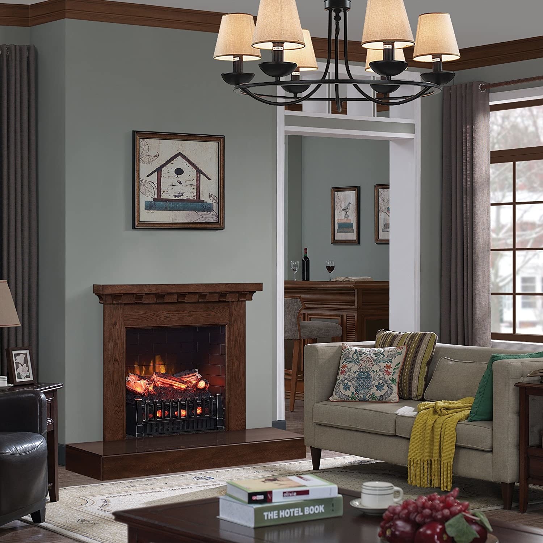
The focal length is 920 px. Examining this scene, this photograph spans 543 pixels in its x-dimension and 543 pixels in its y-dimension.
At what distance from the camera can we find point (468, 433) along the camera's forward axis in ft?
15.6

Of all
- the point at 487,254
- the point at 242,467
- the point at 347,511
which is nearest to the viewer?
the point at 347,511

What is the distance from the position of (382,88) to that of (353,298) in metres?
4.57

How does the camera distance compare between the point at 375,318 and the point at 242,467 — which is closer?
the point at 242,467

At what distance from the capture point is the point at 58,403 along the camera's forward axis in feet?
18.8

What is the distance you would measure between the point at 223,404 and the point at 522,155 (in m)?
3.26

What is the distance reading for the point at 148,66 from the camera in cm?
602

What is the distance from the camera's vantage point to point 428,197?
7445mm

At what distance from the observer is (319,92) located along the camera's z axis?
23.1ft

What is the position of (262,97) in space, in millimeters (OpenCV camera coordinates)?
(-62, -1270, 6707)

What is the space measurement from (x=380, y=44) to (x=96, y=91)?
2641 mm

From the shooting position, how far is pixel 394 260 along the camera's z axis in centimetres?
756

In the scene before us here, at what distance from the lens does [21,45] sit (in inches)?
233

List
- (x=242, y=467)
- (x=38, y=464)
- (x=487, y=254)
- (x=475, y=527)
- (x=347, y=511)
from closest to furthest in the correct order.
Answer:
(x=475, y=527)
(x=347, y=511)
(x=38, y=464)
(x=242, y=467)
(x=487, y=254)

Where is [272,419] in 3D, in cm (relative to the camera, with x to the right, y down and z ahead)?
(1, 105, 656)

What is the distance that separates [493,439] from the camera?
467cm

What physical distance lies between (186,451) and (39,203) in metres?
1.87

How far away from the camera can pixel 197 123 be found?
6.20 m

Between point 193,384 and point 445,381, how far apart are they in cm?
176

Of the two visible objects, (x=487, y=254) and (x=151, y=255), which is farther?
(x=487, y=254)

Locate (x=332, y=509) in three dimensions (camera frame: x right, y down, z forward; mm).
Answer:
(209, 810, 3127)

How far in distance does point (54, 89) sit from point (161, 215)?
105cm

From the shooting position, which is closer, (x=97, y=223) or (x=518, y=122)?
(x=97, y=223)
